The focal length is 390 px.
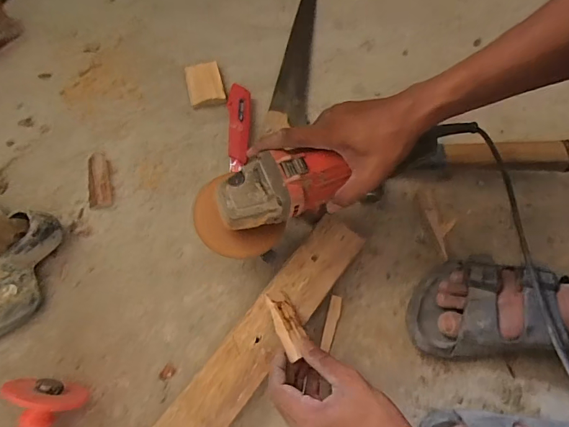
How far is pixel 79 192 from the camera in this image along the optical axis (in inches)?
21.14

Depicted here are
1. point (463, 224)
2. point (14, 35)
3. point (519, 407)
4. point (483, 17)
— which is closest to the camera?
point (519, 407)

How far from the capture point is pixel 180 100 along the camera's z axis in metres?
0.59

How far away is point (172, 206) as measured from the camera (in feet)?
1.73

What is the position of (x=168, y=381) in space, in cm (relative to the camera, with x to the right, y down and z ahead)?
(-13.0, 18.9, 44.5)

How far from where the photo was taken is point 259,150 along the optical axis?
387mm

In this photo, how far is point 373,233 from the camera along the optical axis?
51.8 centimetres

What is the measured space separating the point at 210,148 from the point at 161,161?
70mm

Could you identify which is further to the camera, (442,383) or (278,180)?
(442,383)

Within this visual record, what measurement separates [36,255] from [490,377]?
55.6 cm

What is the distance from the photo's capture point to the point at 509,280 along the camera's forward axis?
1.483ft

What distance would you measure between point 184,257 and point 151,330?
0.307ft

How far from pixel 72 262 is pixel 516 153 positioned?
585mm

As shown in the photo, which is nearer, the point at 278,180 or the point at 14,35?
the point at 278,180

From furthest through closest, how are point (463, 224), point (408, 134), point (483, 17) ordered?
point (483, 17)
point (463, 224)
point (408, 134)

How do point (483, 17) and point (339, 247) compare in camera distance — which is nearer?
point (339, 247)

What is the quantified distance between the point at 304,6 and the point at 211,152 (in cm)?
32.3

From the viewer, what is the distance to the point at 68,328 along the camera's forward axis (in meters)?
0.47

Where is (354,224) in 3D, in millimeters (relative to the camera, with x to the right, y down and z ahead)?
(93, 14, 523)

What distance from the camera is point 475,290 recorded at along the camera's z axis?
0.44 metres

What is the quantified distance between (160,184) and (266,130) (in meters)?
0.17

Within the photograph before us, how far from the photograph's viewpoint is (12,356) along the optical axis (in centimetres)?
44.6

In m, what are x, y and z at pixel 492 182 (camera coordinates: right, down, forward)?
(0.288, -0.043, 0.541)
